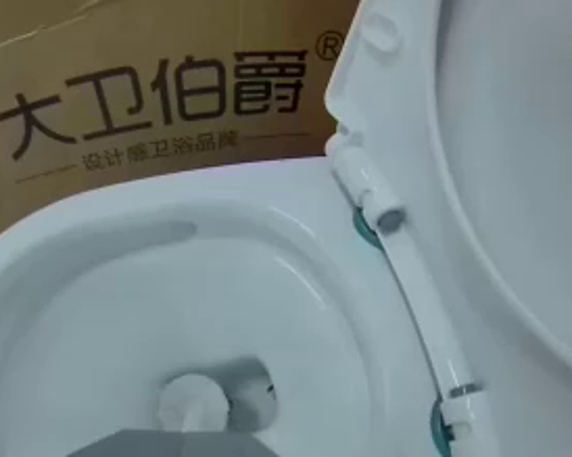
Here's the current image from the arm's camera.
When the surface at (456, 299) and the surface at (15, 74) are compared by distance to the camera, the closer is the surface at (456, 299).
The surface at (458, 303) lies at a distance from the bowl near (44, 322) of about 0.340 m.
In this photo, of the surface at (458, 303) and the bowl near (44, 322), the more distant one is the bowl near (44, 322).
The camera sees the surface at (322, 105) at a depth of 0.405 m.
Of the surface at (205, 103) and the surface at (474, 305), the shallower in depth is the surface at (474, 305).
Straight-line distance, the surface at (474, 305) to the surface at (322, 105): 0.299 m.
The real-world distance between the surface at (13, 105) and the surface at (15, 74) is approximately 0.035 m.
